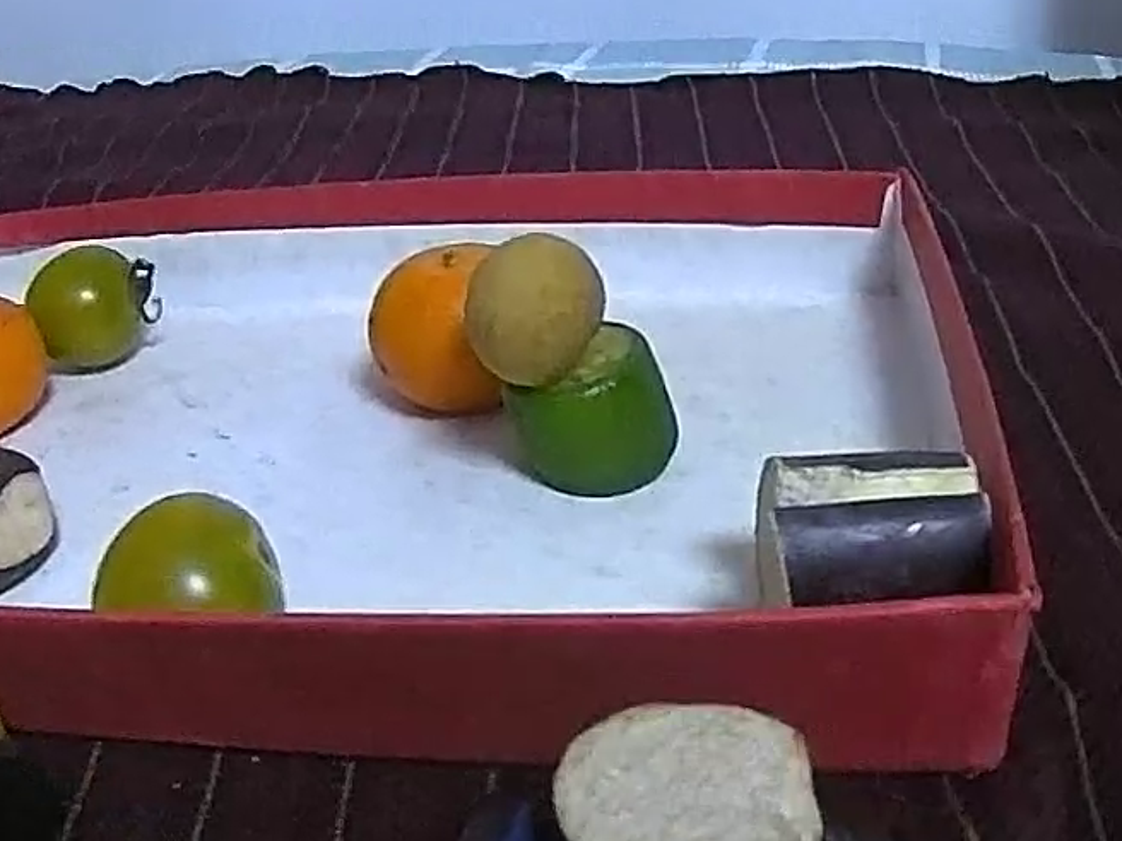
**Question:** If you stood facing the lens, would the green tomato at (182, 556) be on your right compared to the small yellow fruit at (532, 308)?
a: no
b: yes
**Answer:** b

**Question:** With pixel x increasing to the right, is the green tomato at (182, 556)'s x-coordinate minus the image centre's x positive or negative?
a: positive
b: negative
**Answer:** b

